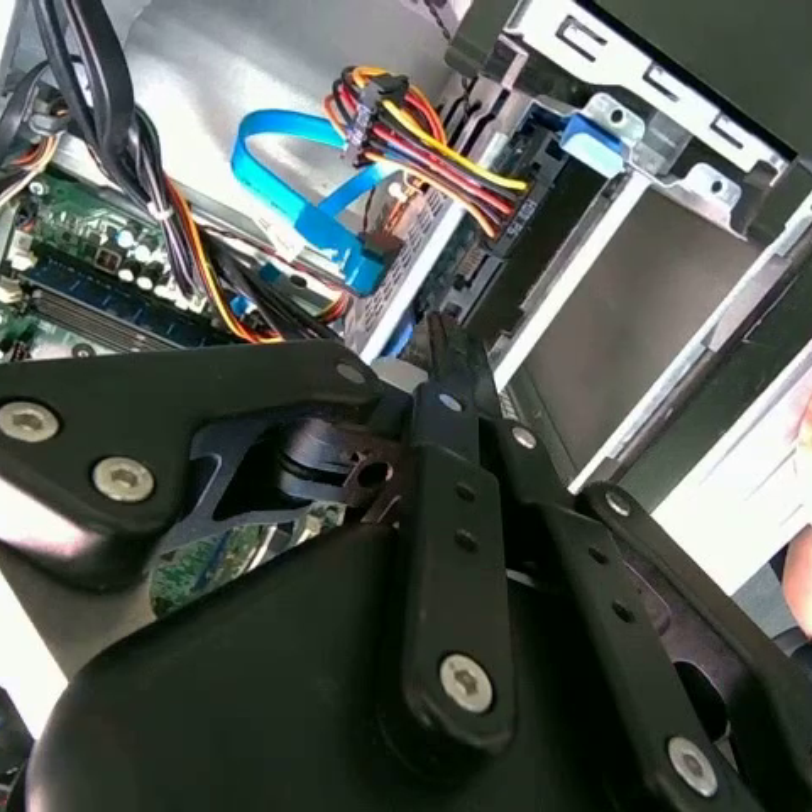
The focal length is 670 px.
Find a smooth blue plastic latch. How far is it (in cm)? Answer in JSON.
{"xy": [586, 139], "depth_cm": 16.9}
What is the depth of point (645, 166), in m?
0.181
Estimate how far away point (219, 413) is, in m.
0.091
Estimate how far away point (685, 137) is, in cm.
17.7
